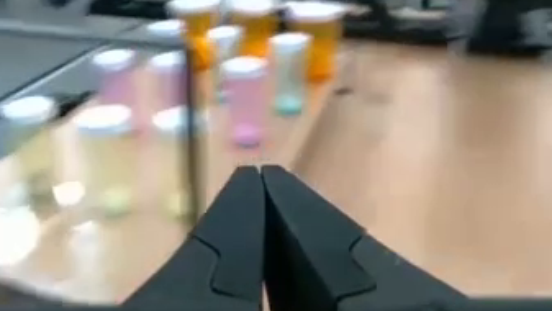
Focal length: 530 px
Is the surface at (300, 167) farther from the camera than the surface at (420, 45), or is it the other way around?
surface at (420, 45)
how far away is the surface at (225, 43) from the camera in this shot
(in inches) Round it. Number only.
17
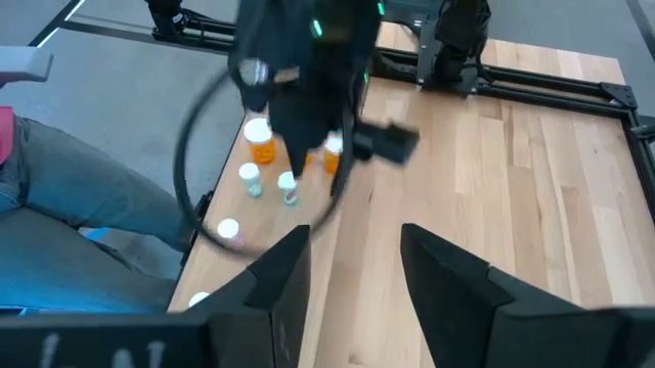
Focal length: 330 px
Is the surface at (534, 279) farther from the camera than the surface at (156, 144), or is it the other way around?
surface at (156, 144)
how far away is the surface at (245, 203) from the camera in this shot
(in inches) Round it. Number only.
20
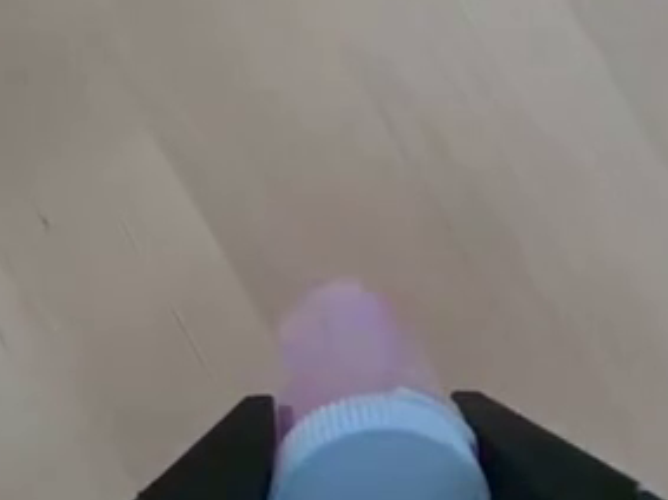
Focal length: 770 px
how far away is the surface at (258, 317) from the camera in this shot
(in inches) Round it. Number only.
7
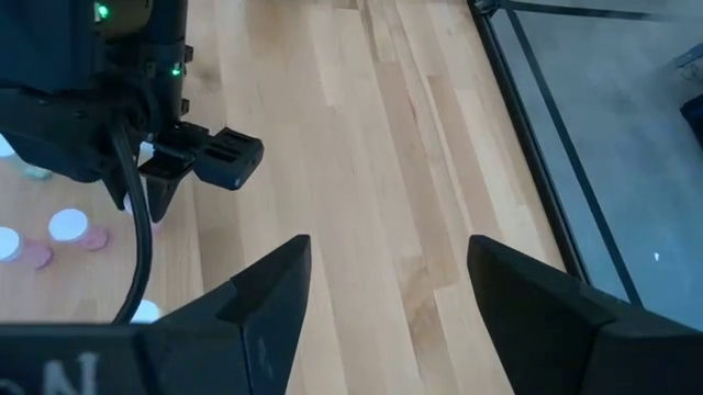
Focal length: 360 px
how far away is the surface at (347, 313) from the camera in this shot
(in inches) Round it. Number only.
17
